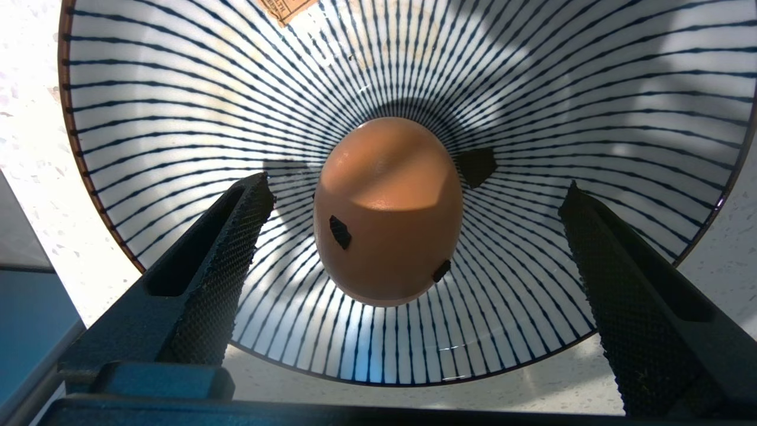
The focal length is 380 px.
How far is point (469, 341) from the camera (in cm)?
15.9
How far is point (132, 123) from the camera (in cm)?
11.3
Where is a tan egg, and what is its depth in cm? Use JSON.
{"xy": [387, 210], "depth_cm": 9.8}
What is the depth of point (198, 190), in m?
0.133
